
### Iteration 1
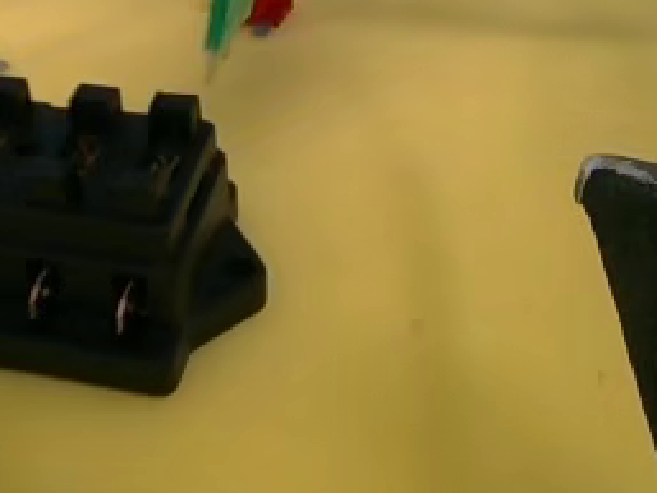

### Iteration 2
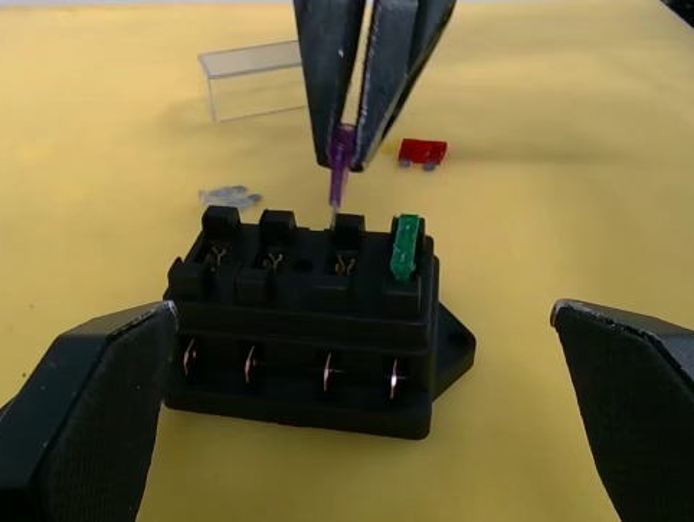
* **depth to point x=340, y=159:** 117 millimeters
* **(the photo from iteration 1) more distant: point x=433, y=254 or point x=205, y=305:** point x=433, y=254
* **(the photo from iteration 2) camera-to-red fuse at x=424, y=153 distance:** 229 millimeters
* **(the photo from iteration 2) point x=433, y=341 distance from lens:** 127 millimeters
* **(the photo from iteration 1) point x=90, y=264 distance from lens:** 158 millimeters
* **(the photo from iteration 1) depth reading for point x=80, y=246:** 157 millimeters
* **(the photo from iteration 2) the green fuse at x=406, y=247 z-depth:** 127 millimeters
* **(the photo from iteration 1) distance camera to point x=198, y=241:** 166 millimeters
